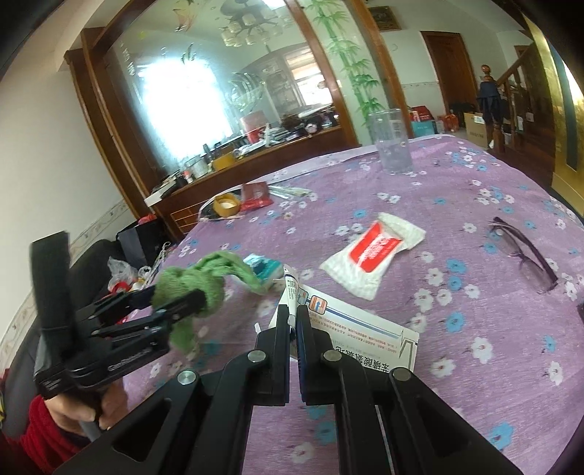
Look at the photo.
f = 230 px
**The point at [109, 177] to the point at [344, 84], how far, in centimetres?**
about 182 centimetres

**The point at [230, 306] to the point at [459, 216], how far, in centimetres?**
about 38 centimetres

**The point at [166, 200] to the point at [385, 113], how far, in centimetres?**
about 124 centimetres

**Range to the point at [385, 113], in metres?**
about 0.40 metres

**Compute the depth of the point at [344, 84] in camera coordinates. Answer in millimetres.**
about 779 millimetres

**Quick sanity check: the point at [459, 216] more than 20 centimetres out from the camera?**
yes

